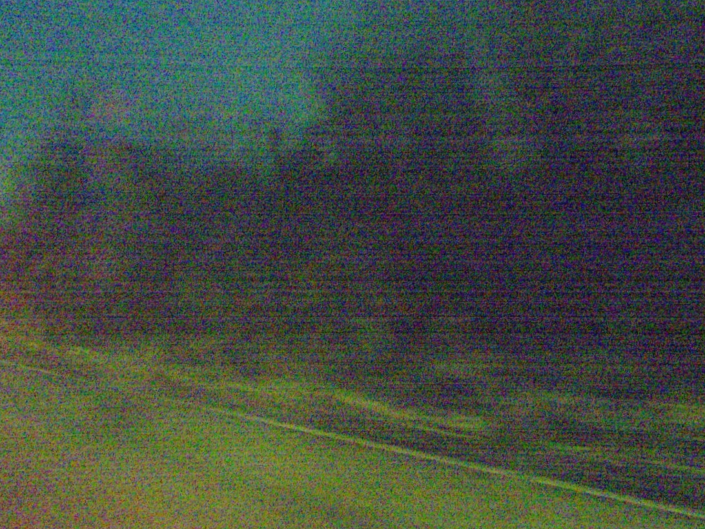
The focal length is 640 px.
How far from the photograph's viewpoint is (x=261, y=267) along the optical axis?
52.6ft

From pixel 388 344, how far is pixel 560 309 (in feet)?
12.0

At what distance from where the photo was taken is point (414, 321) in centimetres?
1352

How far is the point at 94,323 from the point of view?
25385 millimetres

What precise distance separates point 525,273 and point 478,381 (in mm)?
2115

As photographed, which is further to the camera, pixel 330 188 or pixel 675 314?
pixel 330 188

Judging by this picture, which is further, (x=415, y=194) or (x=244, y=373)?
(x=415, y=194)

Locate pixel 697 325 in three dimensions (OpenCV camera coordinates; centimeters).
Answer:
(516, 88, 922)

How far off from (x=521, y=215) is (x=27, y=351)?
14.2 meters

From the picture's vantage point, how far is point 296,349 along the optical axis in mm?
14592

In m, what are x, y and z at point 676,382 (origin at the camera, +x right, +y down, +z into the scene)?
(4.45, 1.57, 8.48)

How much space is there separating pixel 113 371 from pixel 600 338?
363 inches

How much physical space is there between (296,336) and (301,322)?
0.97 m

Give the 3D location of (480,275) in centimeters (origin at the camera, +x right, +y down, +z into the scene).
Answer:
(256, 21, 1267)

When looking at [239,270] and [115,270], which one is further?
[115,270]

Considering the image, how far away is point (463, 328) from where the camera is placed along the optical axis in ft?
39.7

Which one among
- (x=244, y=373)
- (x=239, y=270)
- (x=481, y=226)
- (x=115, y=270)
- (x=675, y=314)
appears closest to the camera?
(x=675, y=314)

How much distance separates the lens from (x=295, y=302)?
16.8m

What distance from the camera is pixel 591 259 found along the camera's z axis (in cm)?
1080

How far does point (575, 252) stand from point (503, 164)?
4.54 metres

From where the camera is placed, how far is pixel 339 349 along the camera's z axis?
14.0 metres

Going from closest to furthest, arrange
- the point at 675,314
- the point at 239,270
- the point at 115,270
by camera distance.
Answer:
the point at 675,314, the point at 239,270, the point at 115,270

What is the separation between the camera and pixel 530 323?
1086 cm
